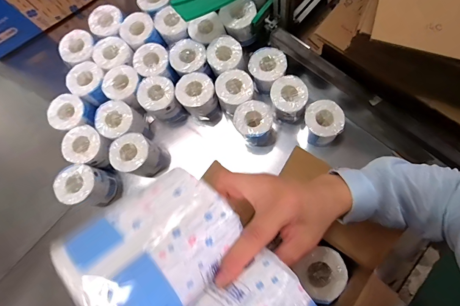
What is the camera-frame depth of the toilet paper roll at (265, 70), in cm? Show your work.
Edges: (267, 47), (267, 93)
Real size across the view: about 12.7 cm
Size in the image = 93 - 47 = 46 px
Focal length: about 300 px
Depth = focal length * real size / size in the image = 300 * 12.7 / 46 = 82.8 cm
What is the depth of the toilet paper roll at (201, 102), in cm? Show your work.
Edges: (204, 73), (204, 123)
Real size across the view: about 13.8 cm
Size in the image = 123 - 73 = 50 px
Depth = focal length * real size / size in the image = 300 * 13.8 / 50 = 82.8 cm
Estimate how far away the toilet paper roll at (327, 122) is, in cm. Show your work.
Edges: (324, 99), (324, 146)
Real size across the view: about 12.0 cm
Size in the image = 146 - 99 = 47 px
Depth = focal length * real size / size in the image = 300 * 12.0 / 47 = 76.6 cm
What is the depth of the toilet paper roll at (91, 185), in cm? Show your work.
Edges: (52, 184), (122, 187)
Real size across the view: about 17.9 cm
Size in the image = sqrt((122 - 52)^2 + (187 - 184)^2) = 70 px
Depth = focal length * real size / size in the image = 300 * 17.9 / 70 = 76.7 cm
